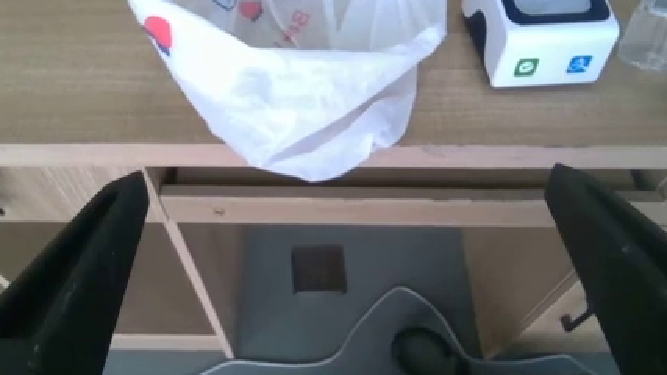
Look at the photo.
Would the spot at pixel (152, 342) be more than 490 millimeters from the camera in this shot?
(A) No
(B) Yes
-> B
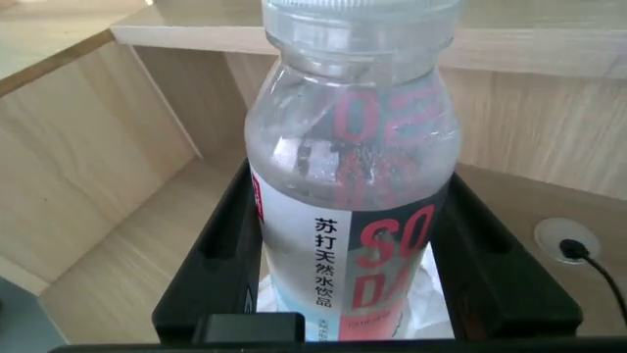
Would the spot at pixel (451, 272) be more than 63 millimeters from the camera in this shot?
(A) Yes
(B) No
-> A
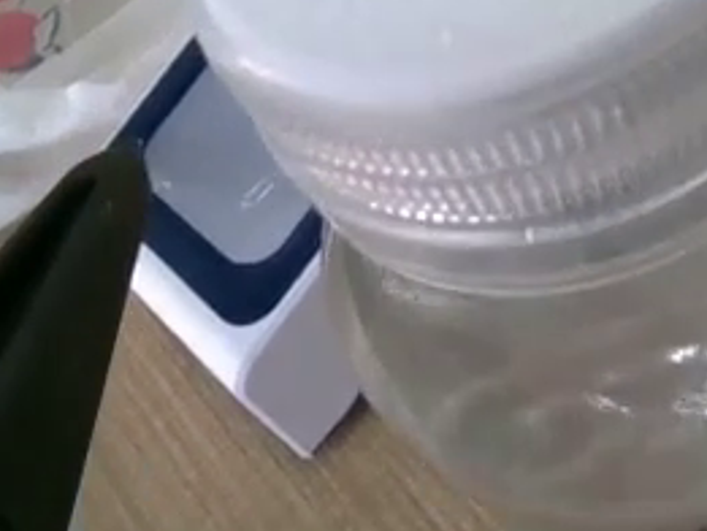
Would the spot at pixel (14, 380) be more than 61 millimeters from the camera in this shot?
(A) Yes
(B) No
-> A
